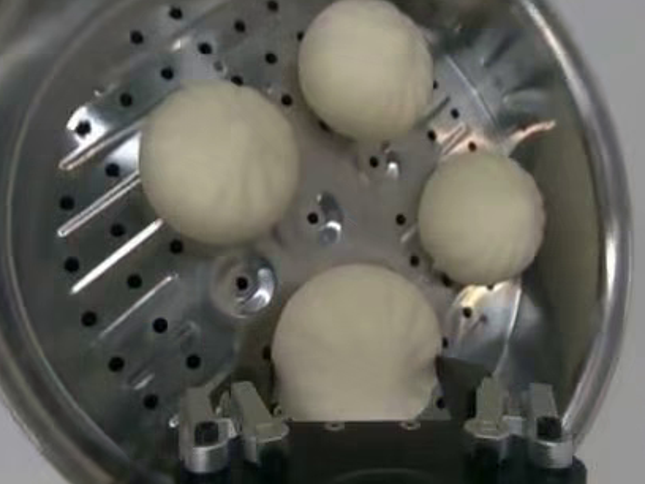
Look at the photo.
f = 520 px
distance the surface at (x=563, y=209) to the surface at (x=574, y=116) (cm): 5
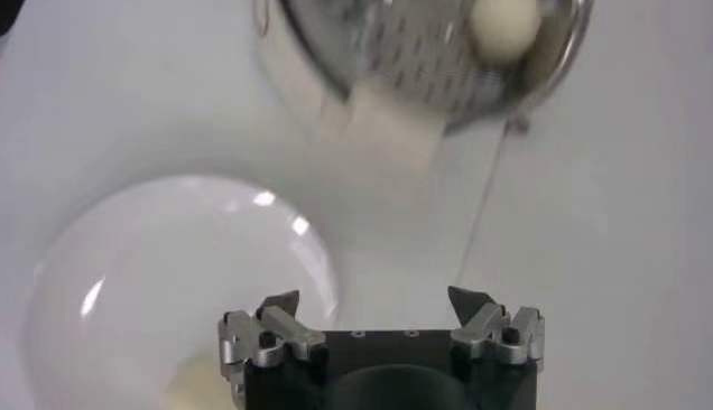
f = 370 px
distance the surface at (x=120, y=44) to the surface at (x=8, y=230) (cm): 21
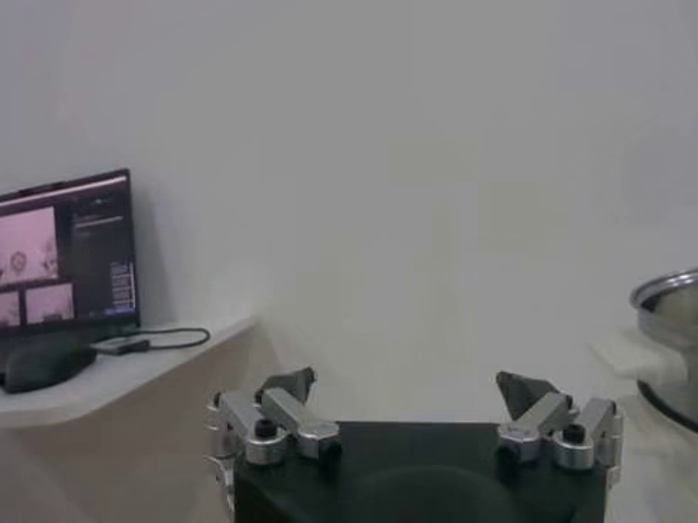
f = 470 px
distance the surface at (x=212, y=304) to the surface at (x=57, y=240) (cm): 28
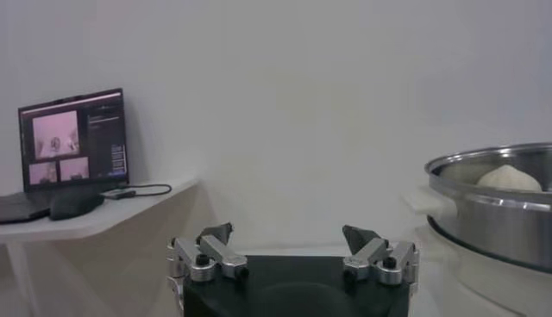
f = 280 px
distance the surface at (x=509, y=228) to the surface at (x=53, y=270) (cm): 118
